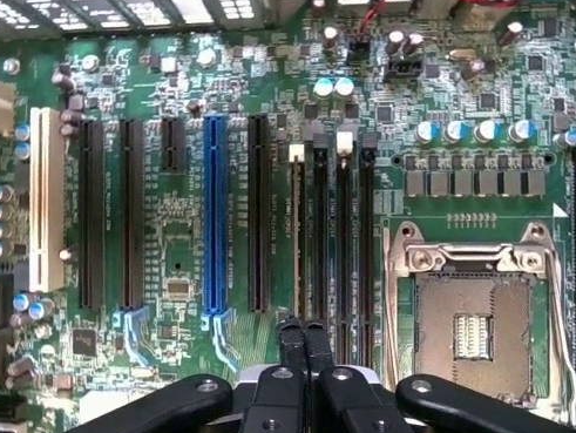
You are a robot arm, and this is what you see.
estimated depth of point <143, 80>: 8.6 inches
empty processor socket position in the image: <474, 319>
green motherboard pixel: <184, 237>
